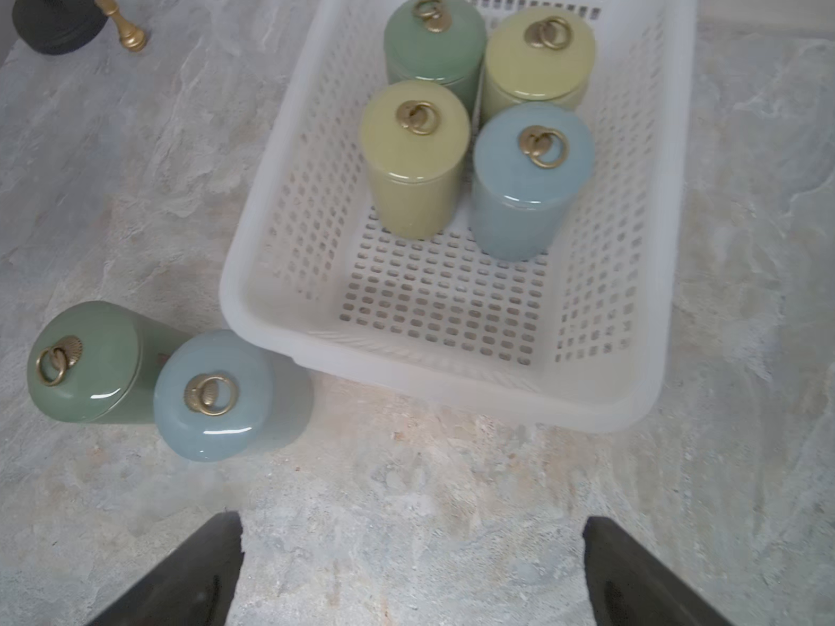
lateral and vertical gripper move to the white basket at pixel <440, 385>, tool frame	right by 1.5 centimeters, down by 3.3 centimeters
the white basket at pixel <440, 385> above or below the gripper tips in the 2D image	above
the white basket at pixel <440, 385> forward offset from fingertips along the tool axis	10.6 centimeters
